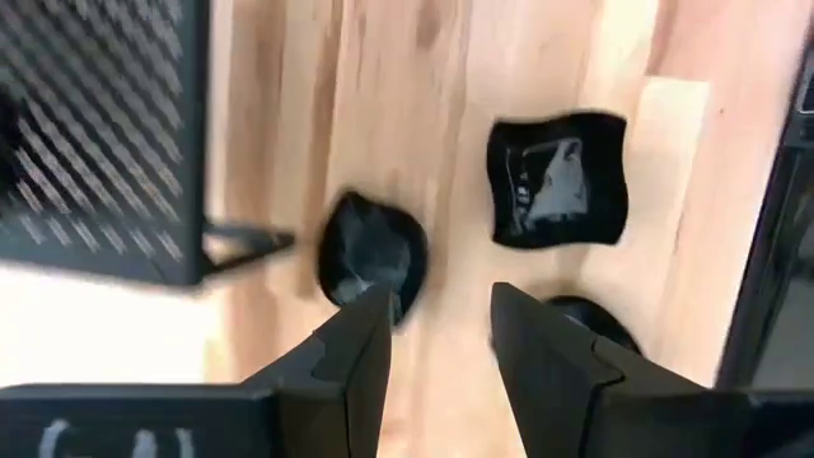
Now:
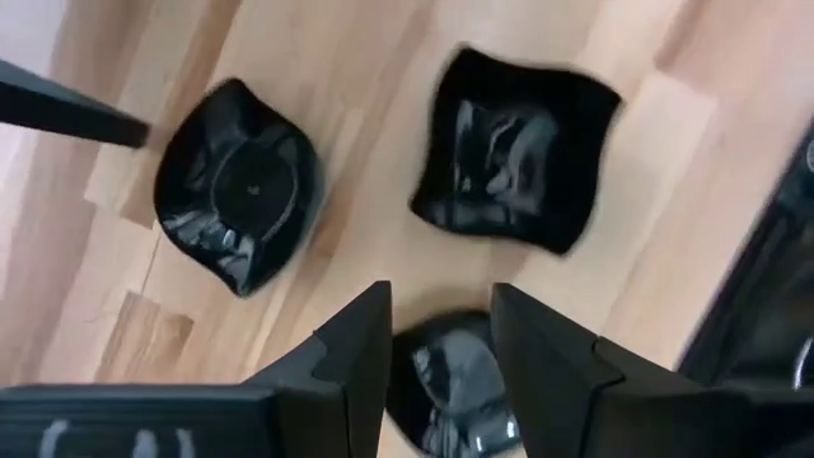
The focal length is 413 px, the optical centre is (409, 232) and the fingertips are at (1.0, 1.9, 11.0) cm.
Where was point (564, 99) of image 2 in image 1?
[580, 133]
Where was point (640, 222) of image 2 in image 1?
[670, 198]
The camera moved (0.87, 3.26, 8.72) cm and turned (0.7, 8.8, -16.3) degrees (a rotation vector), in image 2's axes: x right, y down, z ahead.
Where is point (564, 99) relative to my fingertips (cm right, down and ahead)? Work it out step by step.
Match in image 1: (580, 133)
Lens distortion: small
With the camera's turn undone = (580, 133) rotated by (-0.7, -8.8, 16.3) degrees = (529, 184)
Parallax in y = 184 - 99 = 85 px
Pixels from centre = 184 - 232 = -48 px
Depth = (focal length × move down - pixels from centre × move ahead) / parallax = (413 × 3.26 - (-48) × 8.72) / 85 = (1346.38 - (-418.56)) / 85 = 1764.94 / 85 = 20.8 cm
Right of the camera = (x - centre x) × depth / focal length = (564 - 409) × 20.8 / 413 = 7.8 cm
Down from the camera = (y - centre y) × depth / focal length = (99 - 232) × 20.8 / 413 = -6.7 cm
Offset = (right, down, depth) - fingertips = (7.8, -6.7, 20.8) - (1.0, 1.9, 11.0) = (6.8, -8.6, 9.8) cm
Between the fingers? no
